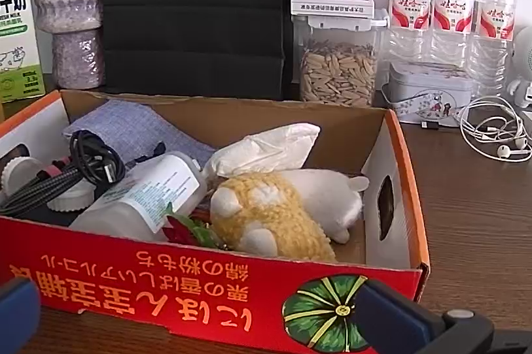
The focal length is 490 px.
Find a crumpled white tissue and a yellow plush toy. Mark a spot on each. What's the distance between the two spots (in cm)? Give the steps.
Crumpled white tissue: at (264, 148), depth ≈ 32.1 cm
Yellow plush toy: at (273, 213), depth ≈ 29.5 cm
Difference in the image plane ≈ 4.1 cm
Depth difference = 32.1 − 29.5 = 2.6 cm
Distance = √(difference in the image plane² + depth difference²) = √(4.1² + 2.6²) = 4.9 cm
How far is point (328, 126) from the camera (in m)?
0.424
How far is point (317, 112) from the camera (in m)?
0.422
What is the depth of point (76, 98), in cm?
48.2
